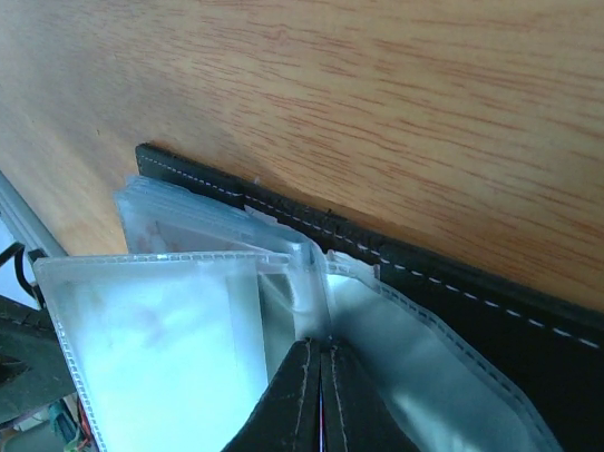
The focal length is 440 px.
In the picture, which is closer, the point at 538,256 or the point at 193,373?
the point at 538,256

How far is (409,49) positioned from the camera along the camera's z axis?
0.191ft

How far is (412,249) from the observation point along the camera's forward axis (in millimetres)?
70

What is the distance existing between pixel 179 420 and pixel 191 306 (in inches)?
1.43

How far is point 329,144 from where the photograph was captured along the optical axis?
0.253 feet

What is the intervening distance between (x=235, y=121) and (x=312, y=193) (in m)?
0.03

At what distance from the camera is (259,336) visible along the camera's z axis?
0.10 metres

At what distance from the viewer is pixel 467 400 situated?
6.6cm

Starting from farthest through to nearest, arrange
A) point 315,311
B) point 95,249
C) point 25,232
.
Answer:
point 25,232, point 95,249, point 315,311

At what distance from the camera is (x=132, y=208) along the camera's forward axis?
0.11 metres

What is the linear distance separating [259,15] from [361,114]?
0.03 metres

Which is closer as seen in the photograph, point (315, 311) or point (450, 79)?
point (450, 79)

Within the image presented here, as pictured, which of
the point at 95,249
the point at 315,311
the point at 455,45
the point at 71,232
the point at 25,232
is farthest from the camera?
the point at 25,232

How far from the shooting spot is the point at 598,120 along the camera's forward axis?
4.5 cm

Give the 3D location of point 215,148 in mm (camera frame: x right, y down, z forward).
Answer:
(-21, -19, 107)

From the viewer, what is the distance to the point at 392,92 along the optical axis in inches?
2.48

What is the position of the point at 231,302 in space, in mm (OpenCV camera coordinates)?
(-15, 16, 95)

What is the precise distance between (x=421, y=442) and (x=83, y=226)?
0.23 metres

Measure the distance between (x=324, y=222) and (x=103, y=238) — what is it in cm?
17.8

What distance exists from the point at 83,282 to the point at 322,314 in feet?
0.17

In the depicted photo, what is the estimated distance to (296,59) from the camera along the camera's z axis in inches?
2.96

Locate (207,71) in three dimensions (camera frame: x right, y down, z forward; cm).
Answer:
(-2.1, -3.5, 9.8)

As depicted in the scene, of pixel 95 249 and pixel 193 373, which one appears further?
pixel 95 249
